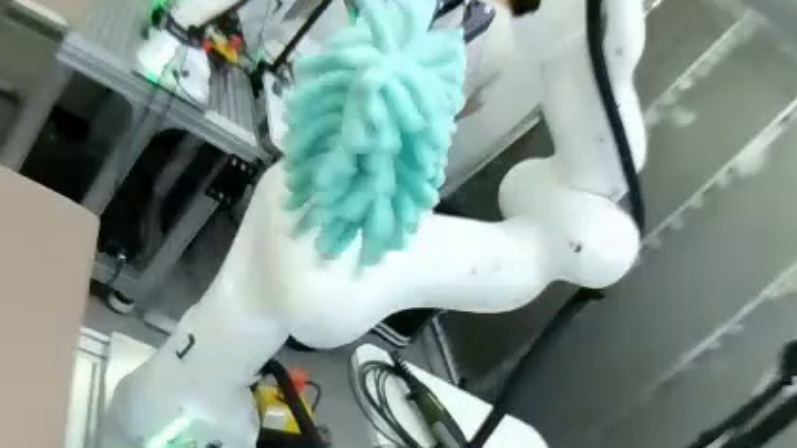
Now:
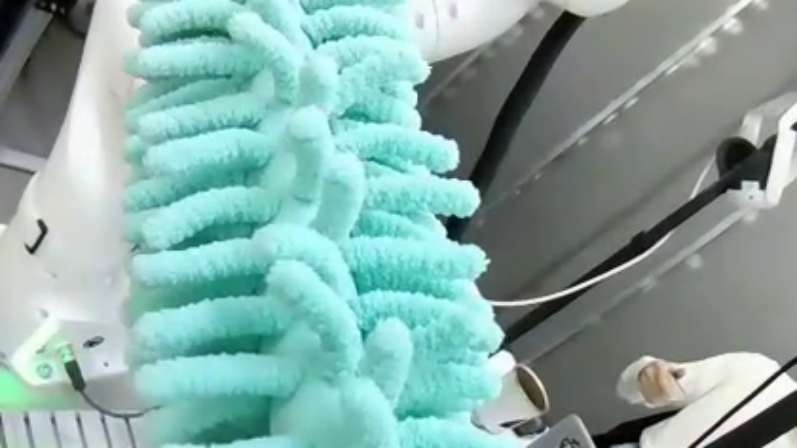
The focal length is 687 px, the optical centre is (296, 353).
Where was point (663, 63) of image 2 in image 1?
[765, 289]
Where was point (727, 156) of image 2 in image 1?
[788, 359]
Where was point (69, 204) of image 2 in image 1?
[215, 325]
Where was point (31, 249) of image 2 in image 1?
[180, 355]
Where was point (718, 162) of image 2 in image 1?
[781, 366]
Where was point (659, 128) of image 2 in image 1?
[761, 352]
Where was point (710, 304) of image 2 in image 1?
out of view
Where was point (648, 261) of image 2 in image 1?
out of view
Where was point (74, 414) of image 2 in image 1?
out of view
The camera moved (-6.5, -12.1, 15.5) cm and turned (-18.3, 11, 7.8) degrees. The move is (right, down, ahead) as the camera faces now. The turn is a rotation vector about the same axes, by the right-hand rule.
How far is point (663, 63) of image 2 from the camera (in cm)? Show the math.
In image 1: (765, 289)
Lens distortion: too large to triangulate
Depth ≈ 215.0 cm
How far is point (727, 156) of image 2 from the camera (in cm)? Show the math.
In image 1: (788, 359)
Lens distortion: too large to triangulate
Depth ≈ 102.7 cm
